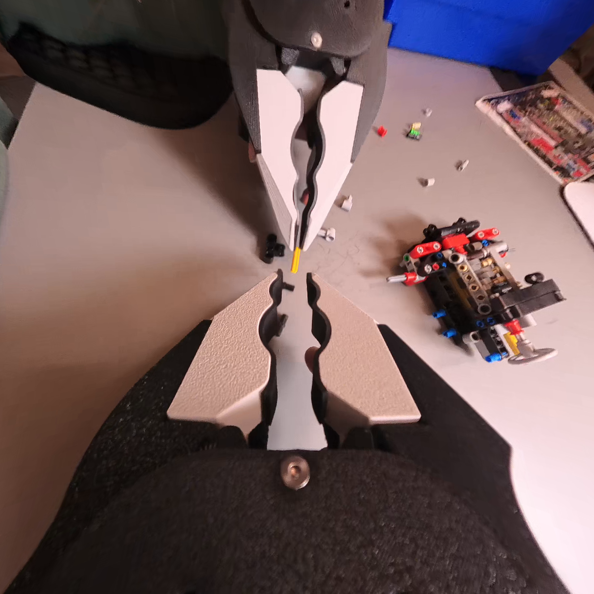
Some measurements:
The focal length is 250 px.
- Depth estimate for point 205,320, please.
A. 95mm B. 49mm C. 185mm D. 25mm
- A.
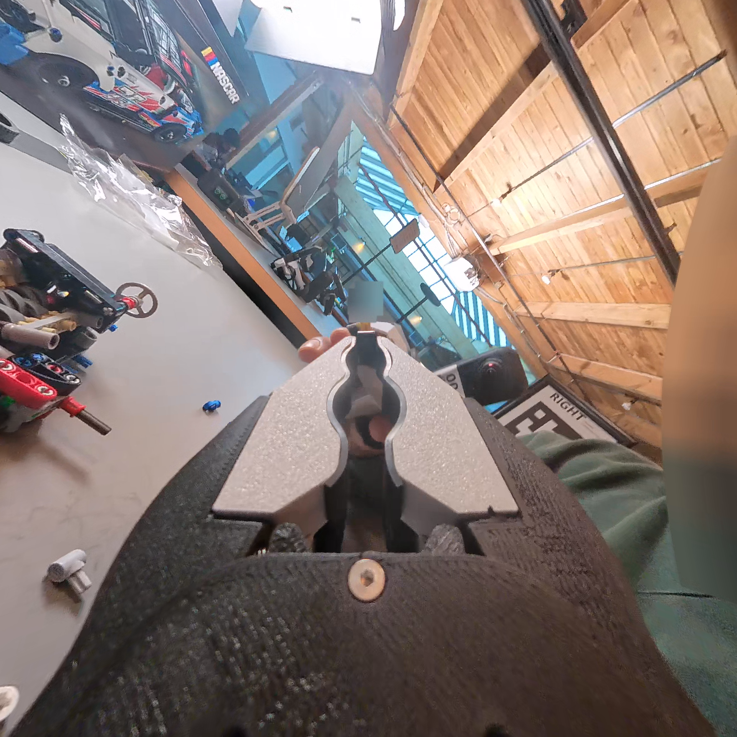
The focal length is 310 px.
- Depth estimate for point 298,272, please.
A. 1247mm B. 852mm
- B.
